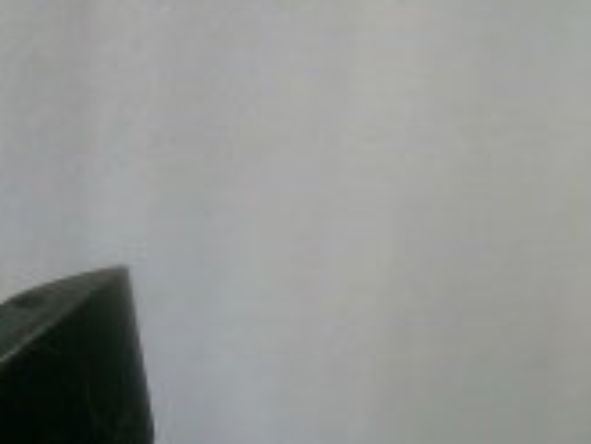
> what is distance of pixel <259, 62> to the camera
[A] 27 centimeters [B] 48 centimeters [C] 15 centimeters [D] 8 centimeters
[A]
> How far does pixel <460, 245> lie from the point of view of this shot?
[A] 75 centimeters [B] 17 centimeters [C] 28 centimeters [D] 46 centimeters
[C]
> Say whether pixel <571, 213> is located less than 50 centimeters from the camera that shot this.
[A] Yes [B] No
[A]
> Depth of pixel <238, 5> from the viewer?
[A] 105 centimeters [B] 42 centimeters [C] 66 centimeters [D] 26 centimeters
[D]
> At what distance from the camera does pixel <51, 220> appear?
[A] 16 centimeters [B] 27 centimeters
[B]
